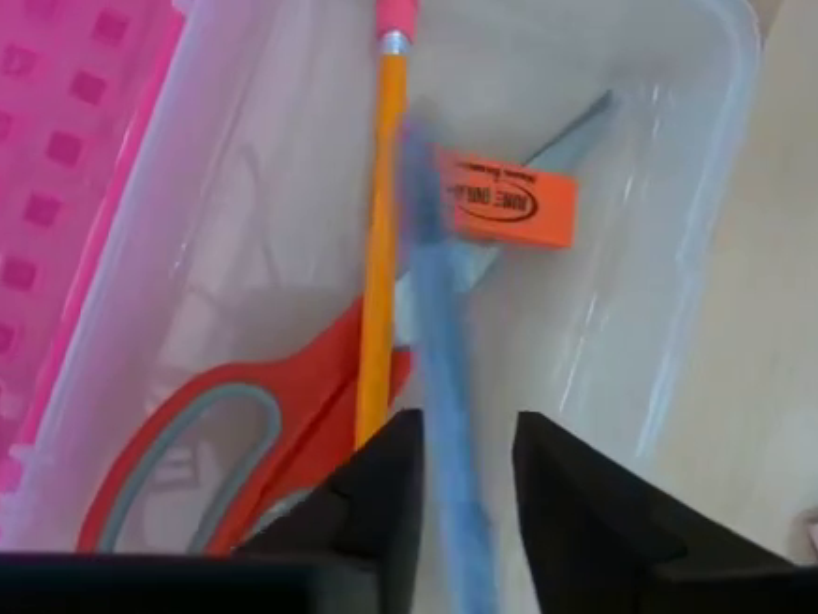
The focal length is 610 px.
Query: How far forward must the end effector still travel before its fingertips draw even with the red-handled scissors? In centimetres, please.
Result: 5.5 cm
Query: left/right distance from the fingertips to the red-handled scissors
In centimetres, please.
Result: 4.1 cm left
